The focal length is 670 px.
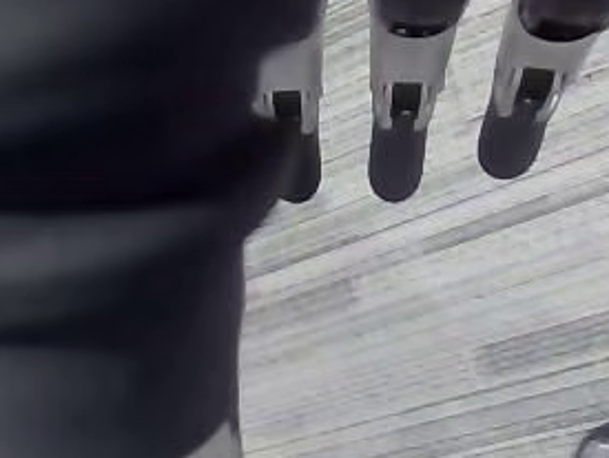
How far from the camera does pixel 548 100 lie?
6.07 inches

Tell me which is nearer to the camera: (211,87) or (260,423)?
(211,87)

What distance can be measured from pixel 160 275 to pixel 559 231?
0.624 metres

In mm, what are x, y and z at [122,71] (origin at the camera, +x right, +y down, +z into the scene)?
(-11, -9, 44)

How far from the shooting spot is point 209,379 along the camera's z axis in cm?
6.1

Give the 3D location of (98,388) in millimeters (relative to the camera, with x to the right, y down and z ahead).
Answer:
(-17, 13, 52)

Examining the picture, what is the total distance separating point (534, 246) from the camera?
0.629m

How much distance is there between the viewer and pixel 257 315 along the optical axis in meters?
0.717

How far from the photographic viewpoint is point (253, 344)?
2.325 ft

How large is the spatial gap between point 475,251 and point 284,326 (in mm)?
207

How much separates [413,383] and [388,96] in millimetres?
507

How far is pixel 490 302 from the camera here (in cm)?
62.7

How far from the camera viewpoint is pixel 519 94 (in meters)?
0.153

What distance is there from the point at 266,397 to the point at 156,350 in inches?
25.62

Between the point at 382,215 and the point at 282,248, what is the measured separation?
0.375 feet

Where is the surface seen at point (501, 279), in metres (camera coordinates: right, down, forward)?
(0.184, 0.048, 0.630)

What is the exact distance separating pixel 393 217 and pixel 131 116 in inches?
25.73

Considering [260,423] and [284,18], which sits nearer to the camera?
[284,18]

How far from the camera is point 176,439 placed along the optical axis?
0.059 m

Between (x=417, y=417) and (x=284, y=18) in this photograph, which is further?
(x=417, y=417)

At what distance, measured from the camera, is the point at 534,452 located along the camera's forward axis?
56.9cm
